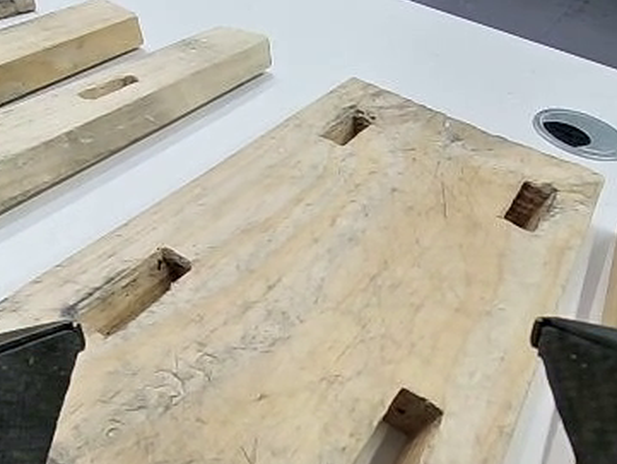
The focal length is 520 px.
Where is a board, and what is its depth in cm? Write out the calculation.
Pixel: (306, 365)
Edge pixels: (43, 275), (507, 444)
Span in pixels = sqrt((507 - 43)^2 + (444 - 275)^2) = 494 px
Real span ≈ 14.0 cm
Distance = focal length * real span / span in pixels = 520 * 14.0 / 494 = 14.7 cm
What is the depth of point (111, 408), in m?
0.13
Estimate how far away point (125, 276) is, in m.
0.16
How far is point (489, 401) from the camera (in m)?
0.14
